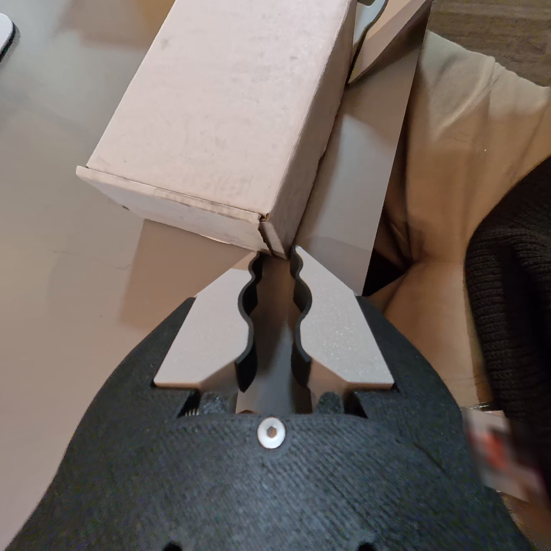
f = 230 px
the closed white mailer box at [232, 104] depth (from camera) (inches) = 5
measured depth of the point at [214, 171] (inches) = 4
the point at [378, 84] distance to camera (inches) = 7
range to the point at [180, 145] (inches) = 5
distance camera to the point at [493, 28] (inches) = 40
depth diff the point at [502, 38] - the point at [506, 191] (inches) = 31
